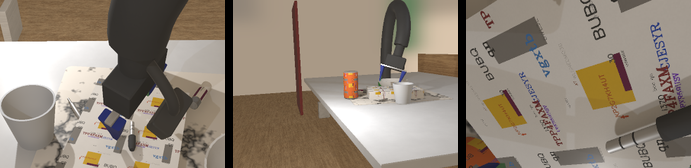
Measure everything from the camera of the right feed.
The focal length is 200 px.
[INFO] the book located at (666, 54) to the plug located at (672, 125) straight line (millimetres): 28
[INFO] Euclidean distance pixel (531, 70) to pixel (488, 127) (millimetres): 62
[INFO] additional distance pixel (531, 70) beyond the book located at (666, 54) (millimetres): 33
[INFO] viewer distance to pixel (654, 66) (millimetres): 75
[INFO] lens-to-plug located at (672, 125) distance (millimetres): 69
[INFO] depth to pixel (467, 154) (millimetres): 194
